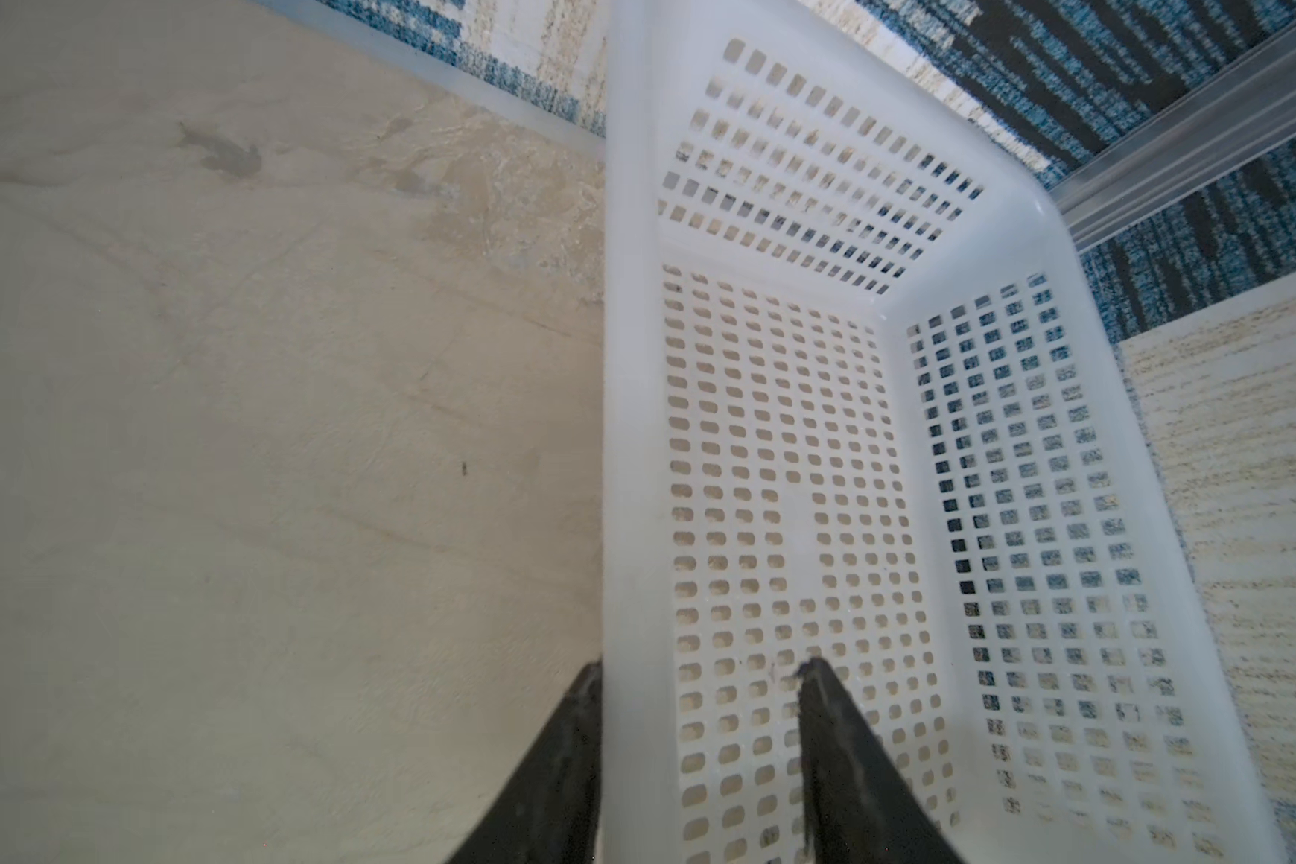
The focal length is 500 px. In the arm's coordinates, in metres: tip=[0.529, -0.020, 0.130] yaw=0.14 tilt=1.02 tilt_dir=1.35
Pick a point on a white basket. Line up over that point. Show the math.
White basket: pixel (886, 496)
Where the gripper would land: (547, 689)
Error right in the picture ≈ 0.147 m
Error up in the picture ≈ 0.081 m
Picture right, in the arm's axes = (cos(yaw), sin(yaw)) = (cos(0.14), sin(0.14)) = (0.990, 0.140)
Picture up, in the arm's axes = (-sin(yaw), cos(yaw)) = (-0.140, 0.990)
Move = error right × picture right + error up × picture up = 0.147 × (0.990, 0.140) + 0.081 × (-0.140, 0.990) = (0.134, 0.101) m
Target = tip + move = (0.529, -0.020) + (0.134, 0.101) = (0.663, 0.081) m
Distance to move = √(0.134² + 0.101²) = 0.168 m
Lined up before the move (within 0.02 m)? 0.168 ≥ 0.02, so no
